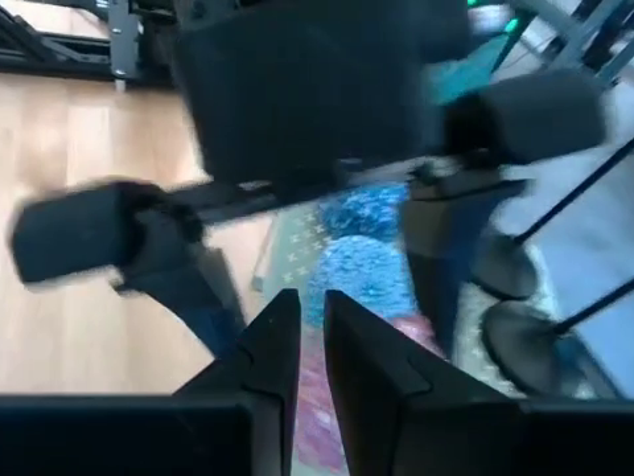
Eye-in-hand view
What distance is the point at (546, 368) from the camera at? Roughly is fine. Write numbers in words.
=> Eleven inches.
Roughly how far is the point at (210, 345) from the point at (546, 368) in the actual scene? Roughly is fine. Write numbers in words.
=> Nine inches.
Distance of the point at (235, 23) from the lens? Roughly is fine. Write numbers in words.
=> Three inches.
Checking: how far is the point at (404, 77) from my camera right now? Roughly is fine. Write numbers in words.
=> Three inches.
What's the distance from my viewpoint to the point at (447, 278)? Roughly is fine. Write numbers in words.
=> Six inches.
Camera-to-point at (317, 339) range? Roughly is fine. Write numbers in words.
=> Nine inches.
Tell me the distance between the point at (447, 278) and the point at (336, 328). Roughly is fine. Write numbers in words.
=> Three inches.
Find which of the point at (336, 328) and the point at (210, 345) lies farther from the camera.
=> The point at (210, 345).
